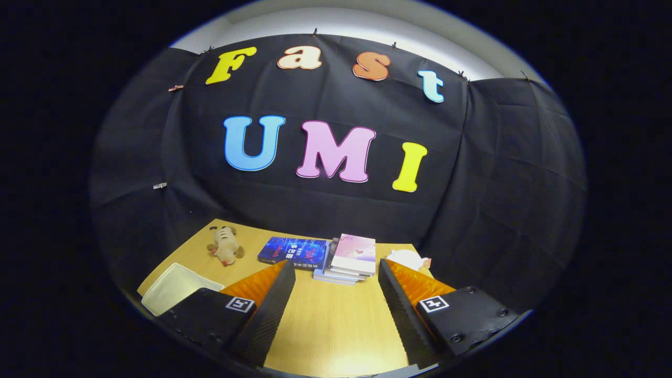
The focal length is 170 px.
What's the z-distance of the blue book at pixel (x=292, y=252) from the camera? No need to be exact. 62 cm
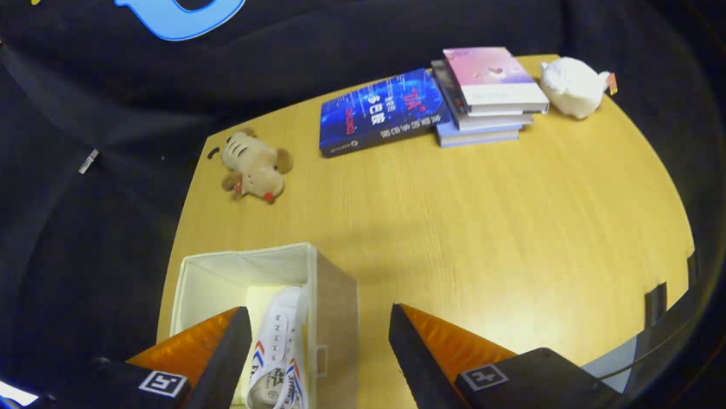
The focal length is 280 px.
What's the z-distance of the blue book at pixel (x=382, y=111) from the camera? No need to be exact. 54 cm
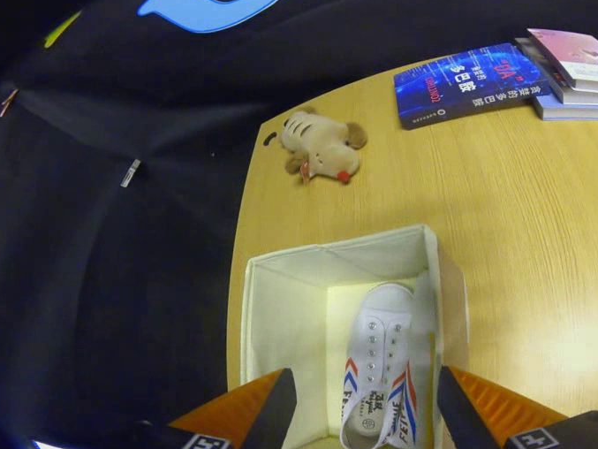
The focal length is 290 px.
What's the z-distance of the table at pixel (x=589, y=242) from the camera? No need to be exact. 21 cm
